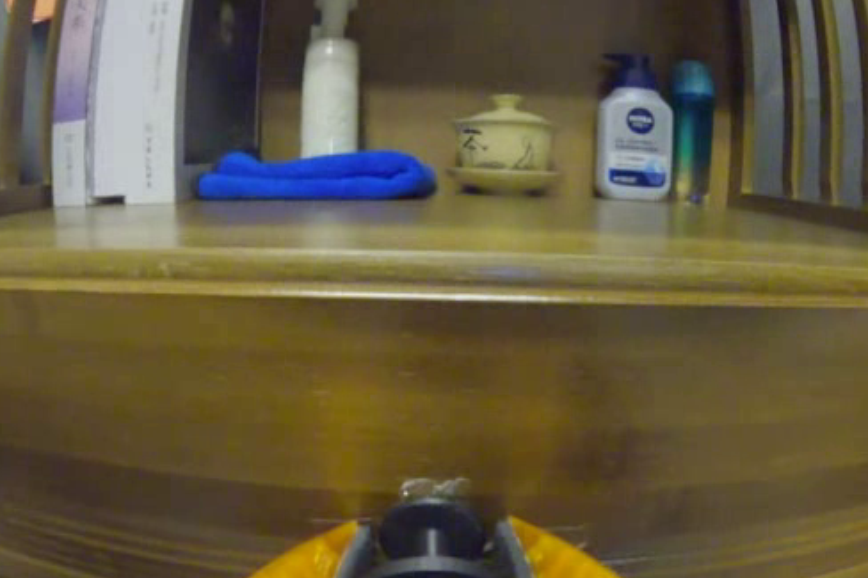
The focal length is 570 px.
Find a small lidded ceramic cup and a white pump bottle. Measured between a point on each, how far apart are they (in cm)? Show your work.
Small lidded ceramic cup: pixel (504, 139), depth ≈ 38.7 cm
White pump bottle: pixel (331, 79), depth ≈ 40.8 cm
Offset in the image plane ≈ 14.6 cm
Depth offset = 40.8 - 38.7 = 2.1 cm
Total distance = √(offset in the image plane² + depth offset²) = √(14.6² + 2.1²) = 14.8 cm
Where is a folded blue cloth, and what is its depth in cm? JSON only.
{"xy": [317, 175], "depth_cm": 33.1}
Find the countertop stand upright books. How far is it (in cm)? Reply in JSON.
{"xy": [160, 38], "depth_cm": 28.5}
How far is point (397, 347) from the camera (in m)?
0.134
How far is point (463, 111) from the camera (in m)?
0.456
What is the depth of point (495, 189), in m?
0.404
